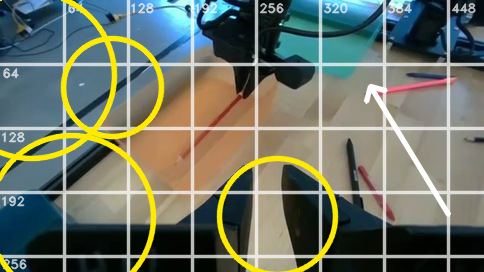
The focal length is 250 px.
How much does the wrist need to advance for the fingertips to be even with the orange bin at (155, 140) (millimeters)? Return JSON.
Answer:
{"estimate_mm": 315}
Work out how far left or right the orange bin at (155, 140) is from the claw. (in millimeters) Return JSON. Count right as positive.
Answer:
{"right_mm": -171}
